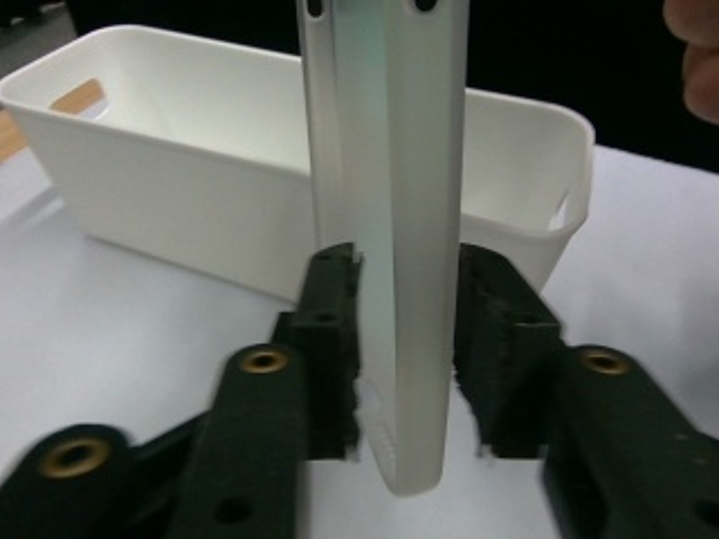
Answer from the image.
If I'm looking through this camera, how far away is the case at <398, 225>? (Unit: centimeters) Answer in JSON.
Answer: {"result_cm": 6.9}
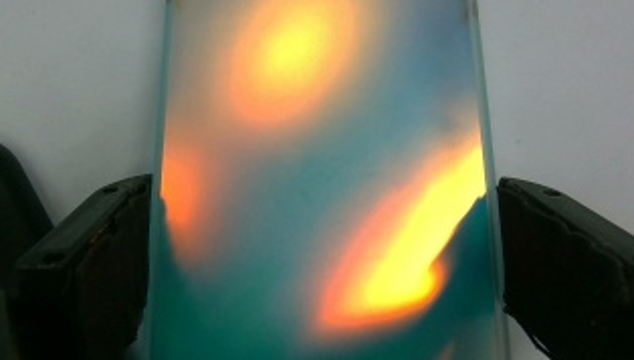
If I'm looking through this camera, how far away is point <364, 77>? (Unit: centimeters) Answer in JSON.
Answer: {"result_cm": 9.7}
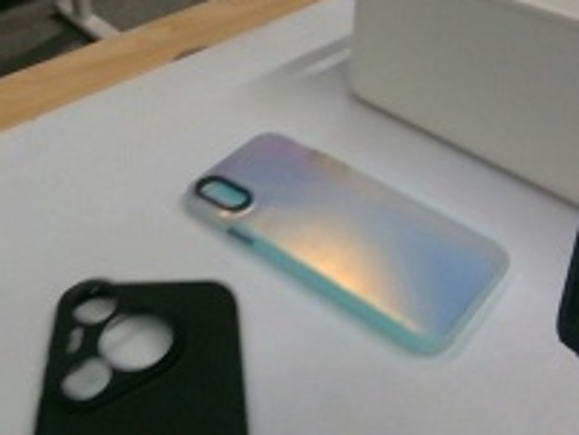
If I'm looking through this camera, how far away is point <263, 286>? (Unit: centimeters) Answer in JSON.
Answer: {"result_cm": 28.4}
